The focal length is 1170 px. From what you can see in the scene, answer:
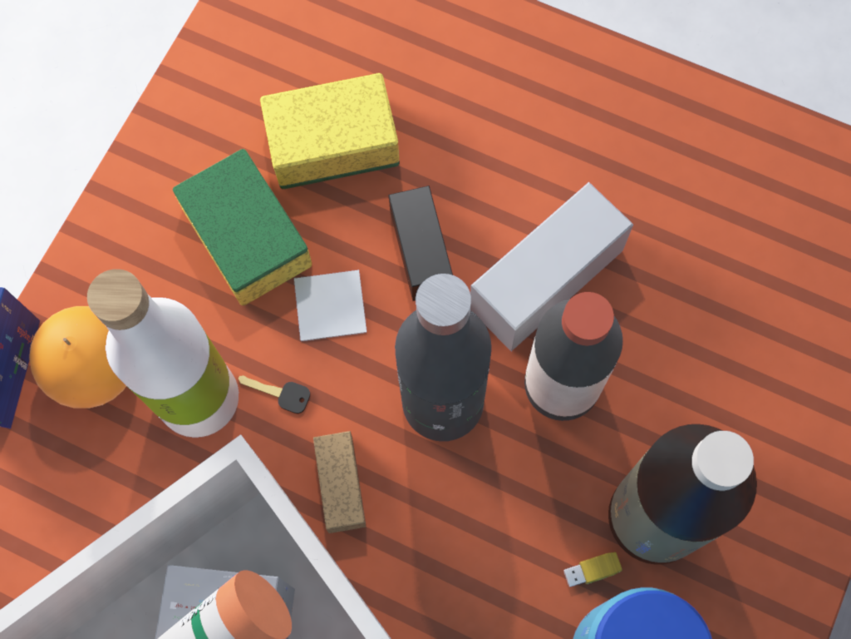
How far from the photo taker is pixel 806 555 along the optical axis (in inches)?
32.32

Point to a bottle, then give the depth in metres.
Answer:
(443, 361), 0.689 metres

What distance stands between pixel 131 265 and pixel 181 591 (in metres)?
0.277

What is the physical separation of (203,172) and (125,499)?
0.246m

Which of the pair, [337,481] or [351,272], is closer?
[337,481]

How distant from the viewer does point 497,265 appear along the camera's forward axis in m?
0.831

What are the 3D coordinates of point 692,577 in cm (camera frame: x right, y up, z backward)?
(18.6, -17.9, -81.7)

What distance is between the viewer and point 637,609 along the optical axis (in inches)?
27.36

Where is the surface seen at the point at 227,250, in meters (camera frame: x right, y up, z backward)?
(-0.145, 0.051, -0.856)

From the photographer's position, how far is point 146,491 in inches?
33.10

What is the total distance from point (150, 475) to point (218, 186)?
217 mm

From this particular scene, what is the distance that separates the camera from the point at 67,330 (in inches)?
31.84

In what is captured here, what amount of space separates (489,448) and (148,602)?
262mm

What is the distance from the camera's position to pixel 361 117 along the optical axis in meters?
0.884

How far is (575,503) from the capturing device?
834mm

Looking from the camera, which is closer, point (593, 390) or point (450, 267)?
point (593, 390)

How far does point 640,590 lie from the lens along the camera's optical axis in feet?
2.350

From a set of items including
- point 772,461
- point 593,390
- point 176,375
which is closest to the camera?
point 176,375
